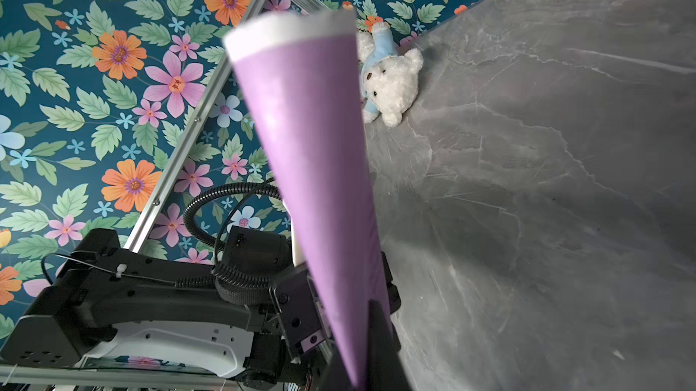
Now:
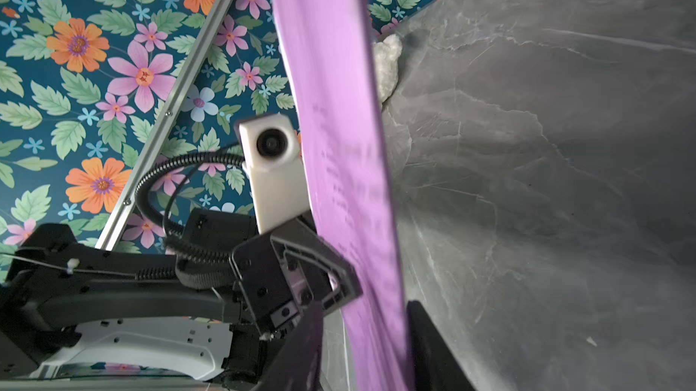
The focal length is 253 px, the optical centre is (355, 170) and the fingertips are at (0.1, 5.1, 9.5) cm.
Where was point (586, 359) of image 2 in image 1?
[613, 372]
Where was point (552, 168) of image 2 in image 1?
[576, 184]
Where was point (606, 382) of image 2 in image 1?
out of view
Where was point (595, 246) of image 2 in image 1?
[622, 262]
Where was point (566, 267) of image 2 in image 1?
[592, 282]
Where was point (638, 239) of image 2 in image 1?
[665, 256]
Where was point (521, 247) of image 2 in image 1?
[546, 260]
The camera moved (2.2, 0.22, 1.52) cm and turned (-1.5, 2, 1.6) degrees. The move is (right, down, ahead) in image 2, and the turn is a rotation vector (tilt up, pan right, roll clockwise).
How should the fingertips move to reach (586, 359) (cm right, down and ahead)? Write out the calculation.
Same point in image 1: (613, 372)
Lens distortion: small
With the camera's turn undone = (613, 372) rotated by (1.5, -2, -1.6) degrees = (596, 348)
Disparity in y = 348 - 359 = -11 px
Pixels from centre = 348 - 170 = 178 px
Depth = (focal length × move down - pixels from centre × move ahead) / disparity = (253 × 0.22 - 178 × 1.52) / (-11) = (55.66 - 270.56) / (-11) = -214.9 / (-11) = 19.5 cm
Right of the camera ≈ 17.8 cm
Down from the camera ≈ 13.7 cm
From the fingertips = (right, down, depth) - fingertips = (17.8, 13.7, 19.5) - (0.1, 5.1, 9.5) = (17.7, 8.6, 10.0) cm
Between the fingers? no
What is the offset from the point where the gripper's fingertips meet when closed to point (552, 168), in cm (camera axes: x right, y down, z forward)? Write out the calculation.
Same point in image 1: (576, 184)
Lens distortion: small
With the camera's turn undone = (576, 184) rotated by (1.5, -2, -1.6) degrees = (561, 171)
Disparity in x = 561 - 552 = 9 px, too small to triangulate
Depth ≈ 25.1 cm
Right of the camera = (x - centre x) × depth / focal length = (552 - 355) × 25.1 / 253 = 19.5 cm
Down from the camera = (y - centre y) × depth / focal length = (168 - 170) × 25.1 / 253 = -0.2 cm
From the fingertips = (right, down, depth) - fingertips = (19.5, -0.2, 25.1) - (0.1, 5.1, 9.5) = (19.4, -5.3, 15.6) cm
Between the fingers? no
